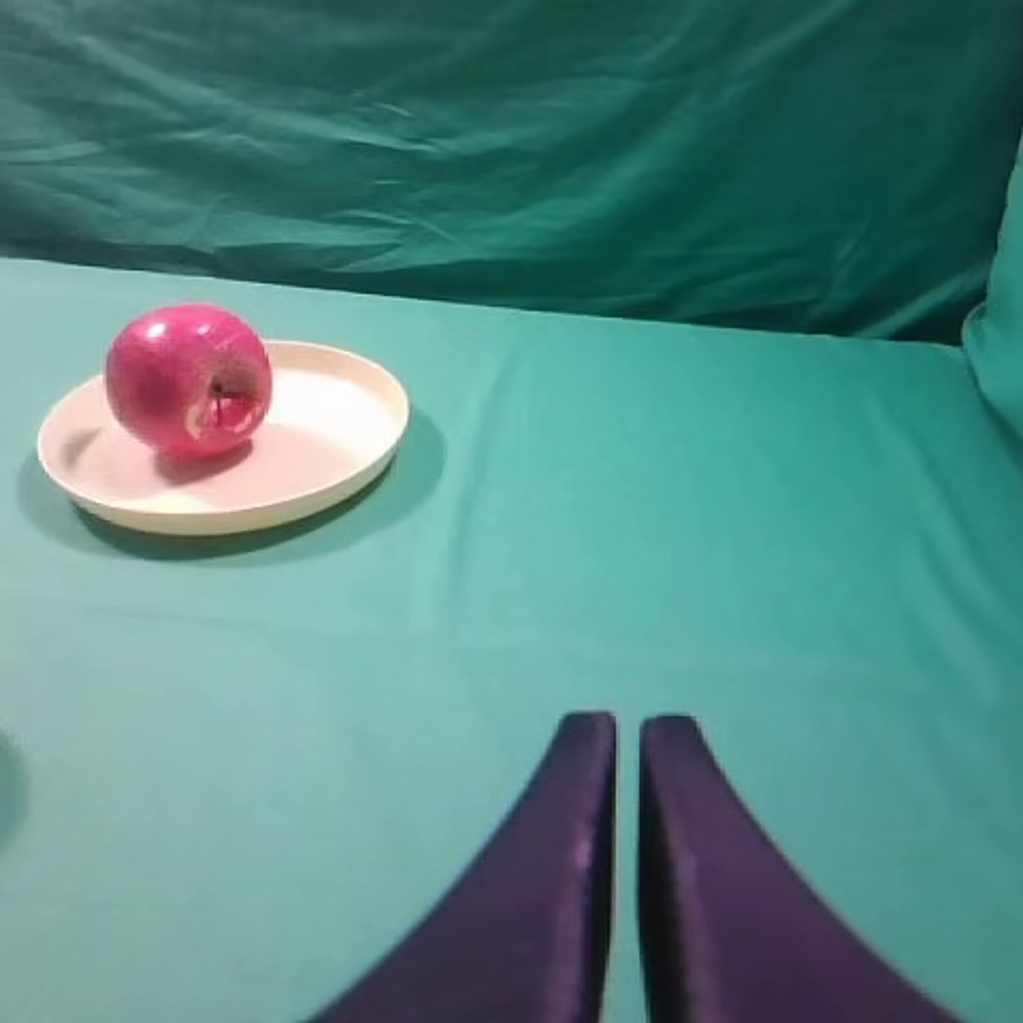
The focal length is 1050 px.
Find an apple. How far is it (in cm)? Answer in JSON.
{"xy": [190, 382], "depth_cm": 52.1}
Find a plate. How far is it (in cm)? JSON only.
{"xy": [335, 425], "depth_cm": 60.4}
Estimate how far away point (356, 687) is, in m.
0.437
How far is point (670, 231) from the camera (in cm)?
75.6
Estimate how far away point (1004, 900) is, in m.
0.367
